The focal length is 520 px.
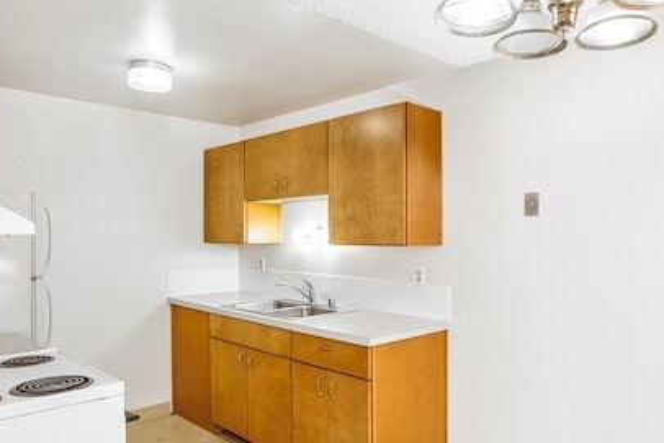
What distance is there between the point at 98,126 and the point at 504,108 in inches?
112

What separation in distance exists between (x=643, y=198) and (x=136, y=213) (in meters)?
3.40

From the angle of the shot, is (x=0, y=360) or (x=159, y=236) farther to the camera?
(x=159, y=236)

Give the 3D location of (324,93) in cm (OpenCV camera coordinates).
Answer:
(-4, -85, 351)

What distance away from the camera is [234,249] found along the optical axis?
4.61 metres

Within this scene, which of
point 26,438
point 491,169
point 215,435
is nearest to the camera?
point 26,438

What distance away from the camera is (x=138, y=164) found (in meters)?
4.07

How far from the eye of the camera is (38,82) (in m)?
3.38

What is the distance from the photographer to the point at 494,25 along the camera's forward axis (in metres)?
1.34

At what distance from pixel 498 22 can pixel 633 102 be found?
123 centimetres

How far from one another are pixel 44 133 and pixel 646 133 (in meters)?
3.60

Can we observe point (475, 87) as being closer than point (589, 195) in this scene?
No

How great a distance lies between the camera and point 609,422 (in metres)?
2.22

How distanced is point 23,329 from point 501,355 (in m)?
3.04

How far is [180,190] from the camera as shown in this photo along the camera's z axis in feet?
14.1

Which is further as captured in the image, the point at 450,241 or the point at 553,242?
the point at 450,241

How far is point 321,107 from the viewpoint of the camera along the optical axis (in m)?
3.85

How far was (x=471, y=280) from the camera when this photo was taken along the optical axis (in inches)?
111

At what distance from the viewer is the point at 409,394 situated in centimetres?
268

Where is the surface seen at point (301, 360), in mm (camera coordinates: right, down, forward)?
(-160, 773, 2871)

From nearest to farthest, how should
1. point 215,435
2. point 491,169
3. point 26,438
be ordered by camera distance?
1. point 26,438
2. point 491,169
3. point 215,435

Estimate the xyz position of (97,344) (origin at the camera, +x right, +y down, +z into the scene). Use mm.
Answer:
(-1657, 881, 3833)

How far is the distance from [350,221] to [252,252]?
162cm
